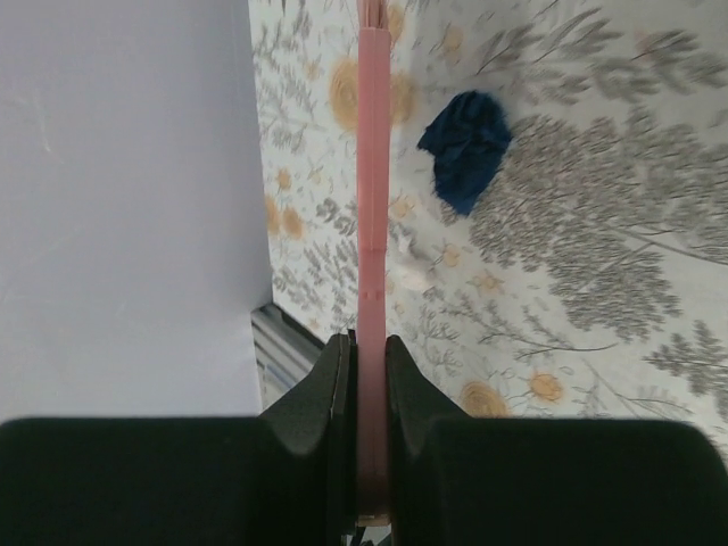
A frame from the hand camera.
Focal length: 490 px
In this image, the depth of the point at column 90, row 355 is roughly 18 inches.
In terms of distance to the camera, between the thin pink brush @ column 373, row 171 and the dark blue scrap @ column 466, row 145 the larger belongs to the dark blue scrap.
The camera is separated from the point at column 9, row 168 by 14 inches.
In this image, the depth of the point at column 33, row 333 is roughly 16 inches.
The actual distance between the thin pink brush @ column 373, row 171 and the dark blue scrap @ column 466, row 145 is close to 4 inches.
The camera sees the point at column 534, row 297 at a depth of 10 inches.
